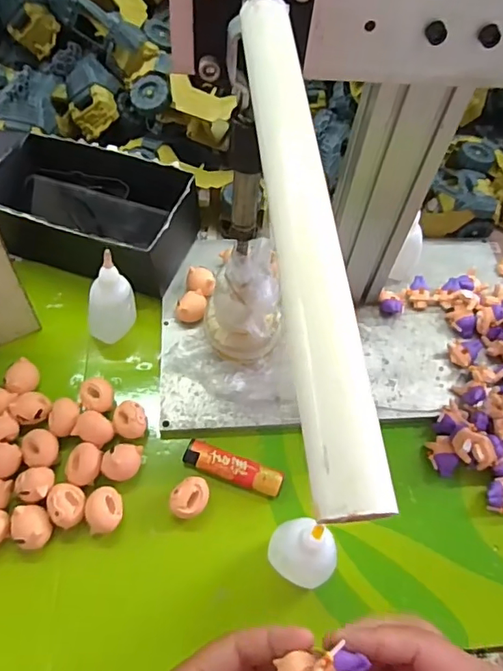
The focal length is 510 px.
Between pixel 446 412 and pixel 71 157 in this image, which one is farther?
pixel 71 157

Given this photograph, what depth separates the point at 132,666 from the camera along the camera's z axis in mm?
347

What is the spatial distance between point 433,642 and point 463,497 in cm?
16.7

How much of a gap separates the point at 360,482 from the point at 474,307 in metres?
0.413

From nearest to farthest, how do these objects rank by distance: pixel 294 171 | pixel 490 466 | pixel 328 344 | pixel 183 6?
pixel 328 344 < pixel 294 171 < pixel 183 6 < pixel 490 466

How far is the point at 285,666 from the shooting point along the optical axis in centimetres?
28.0

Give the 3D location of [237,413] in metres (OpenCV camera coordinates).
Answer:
(-0.011, 0.065, 0.433)

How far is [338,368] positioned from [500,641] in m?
0.349

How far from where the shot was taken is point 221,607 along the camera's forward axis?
37.1cm

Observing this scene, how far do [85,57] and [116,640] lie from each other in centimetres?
54.4

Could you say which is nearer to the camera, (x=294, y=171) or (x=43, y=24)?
(x=294, y=171)

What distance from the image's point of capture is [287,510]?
0.400 meters

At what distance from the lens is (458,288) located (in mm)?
497

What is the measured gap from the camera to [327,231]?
0.157 metres

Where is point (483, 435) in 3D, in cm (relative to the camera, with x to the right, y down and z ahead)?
(18.7, 8.0, 41.1)

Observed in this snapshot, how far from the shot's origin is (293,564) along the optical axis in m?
0.331

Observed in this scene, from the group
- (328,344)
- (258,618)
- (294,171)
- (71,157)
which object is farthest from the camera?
(71,157)

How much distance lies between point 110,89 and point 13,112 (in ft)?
0.329

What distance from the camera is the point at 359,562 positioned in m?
0.387

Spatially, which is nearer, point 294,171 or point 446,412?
point 294,171

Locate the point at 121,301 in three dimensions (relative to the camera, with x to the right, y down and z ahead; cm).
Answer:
(-10.9, -3.0, 43.3)

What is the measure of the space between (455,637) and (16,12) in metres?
0.717

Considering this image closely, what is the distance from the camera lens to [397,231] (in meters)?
0.413
